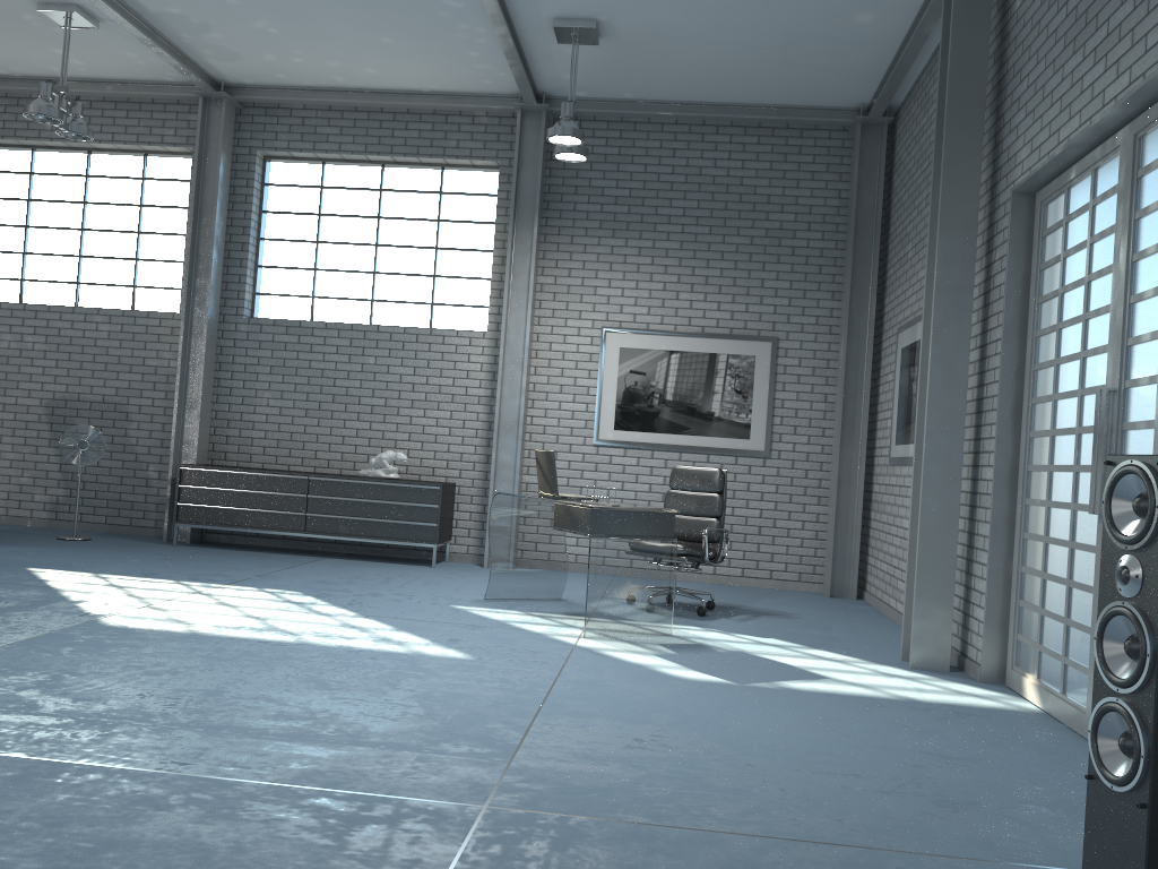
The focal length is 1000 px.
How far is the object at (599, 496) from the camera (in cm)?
568.8
